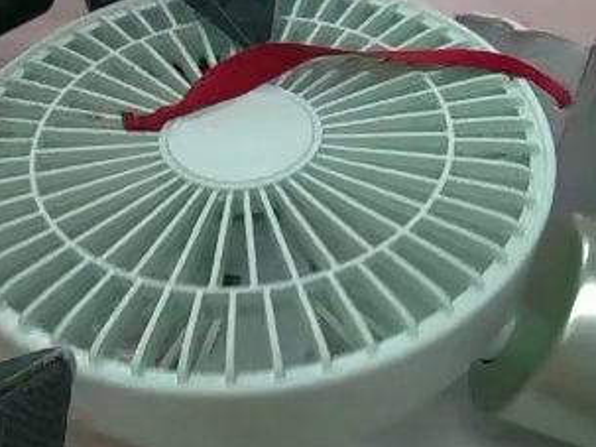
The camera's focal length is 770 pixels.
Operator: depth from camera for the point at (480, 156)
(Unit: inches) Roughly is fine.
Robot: 7 inches
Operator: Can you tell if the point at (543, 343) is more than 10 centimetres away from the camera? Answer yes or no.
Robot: yes
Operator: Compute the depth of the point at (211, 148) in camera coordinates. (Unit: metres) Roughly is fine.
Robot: 0.18 metres
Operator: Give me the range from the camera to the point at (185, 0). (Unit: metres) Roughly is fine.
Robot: 0.22 metres
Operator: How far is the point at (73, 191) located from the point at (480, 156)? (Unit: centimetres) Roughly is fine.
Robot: 9 centimetres
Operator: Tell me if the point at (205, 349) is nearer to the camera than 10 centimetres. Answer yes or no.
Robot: no
